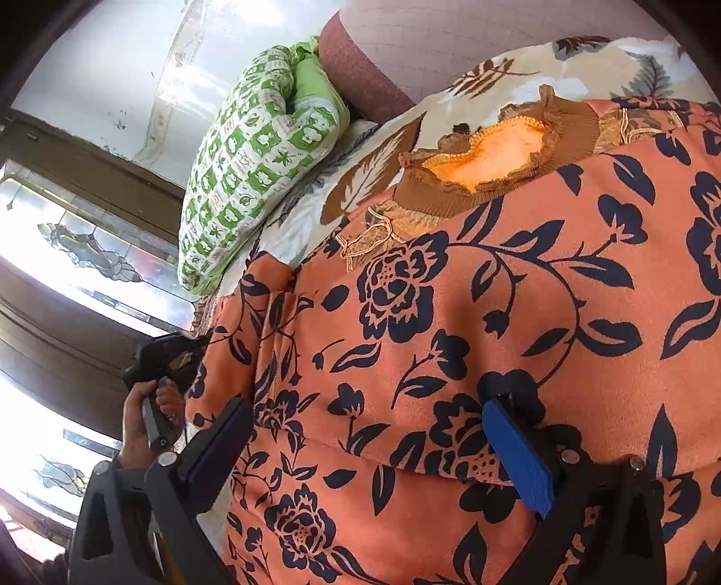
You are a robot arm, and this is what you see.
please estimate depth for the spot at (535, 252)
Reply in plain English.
I'd say 9.9 centimetres.

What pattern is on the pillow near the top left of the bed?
The pillow has a checked pattern with small printed figures in the squares.

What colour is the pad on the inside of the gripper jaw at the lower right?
Blue

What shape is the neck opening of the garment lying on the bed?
The neck opening is a rounded, roughly oval shape.

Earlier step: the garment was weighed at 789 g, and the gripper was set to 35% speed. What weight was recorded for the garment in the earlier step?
The garment's recorded weight was 789 g.

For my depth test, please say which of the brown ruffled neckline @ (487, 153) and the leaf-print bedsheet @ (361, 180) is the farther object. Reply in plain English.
The leaf-print bedsheet is further away.

